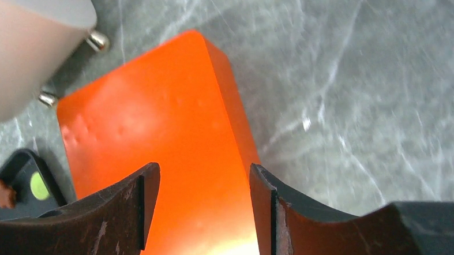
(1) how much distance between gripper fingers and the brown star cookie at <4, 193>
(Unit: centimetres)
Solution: 43.1
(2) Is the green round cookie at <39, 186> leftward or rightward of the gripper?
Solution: left
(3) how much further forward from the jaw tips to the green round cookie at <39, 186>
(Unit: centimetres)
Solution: 11.1
